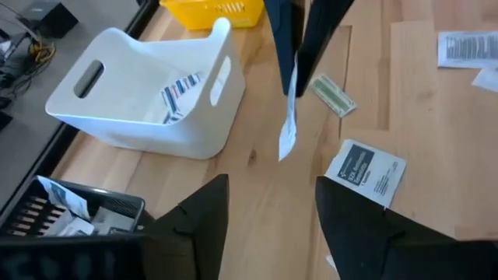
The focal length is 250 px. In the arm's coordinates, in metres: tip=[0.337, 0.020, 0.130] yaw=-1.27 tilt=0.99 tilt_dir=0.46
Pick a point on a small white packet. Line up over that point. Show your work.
Small white packet: at (468, 49)
Where the gripper would land: (299, 250)
Offset right in the picture ~ 0.193 m
Offset up in the picture ~ 0.176 m
Picture right, in the arm's axes = (cos(yaw), sin(yaw)) = (cos(-1.27), sin(-1.27)) = (0.296, -0.955)
Picture up, in the arm's axes = (-sin(yaw), cos(yaw)) = (0.955, 0.296)
Move = offset right * picture right + offset up * picture up = 0.193 * (0.296, -0.955) + 0.176 * (0.955, 0.296) = (0.225, -0.132) m
Goal = tip + move = (0.337, 0.020) + (0.225, -0.132) = (0.562, -0.112) m
Length of the move = sqrt(0.225**2 + (-0.132)**2) = 0.261 m
Lined up to begin with (within 0.02 m)? 0.261 >= 0.02, so no
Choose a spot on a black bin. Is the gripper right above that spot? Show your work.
Black bin: at (29, 214)
Where the gripper would land: (299, 250)
Offset right in the picture ~ -0.269 m
Offset up in the picture ~ 0.043 m
Picture right, in the arm's axes = (cos(yaw), sin(yaw)) = (cos(-1.27), sin(-1.27)) = (0.296, -0.955)
Picture up, in the arm's axes = (-sin(yaw), cos(yaw)) = (0.955, 0.296)
Move = offset right * picture right + offset up * picture up = -0.269 * (0.296, -0.955) + 0.043 * (0.955, 0.296) = (-0.039, 0.270) m
Goal = tip + move = (0.337, 0.020) + (-0.039, 0.270) = (0.298, 0.290) m
Length of the move = sqrt((-0.039)**2 + 0.270**2) = 0.273 m
Lined up (within 0.02 m)? 0.273 >= 0.02, so no
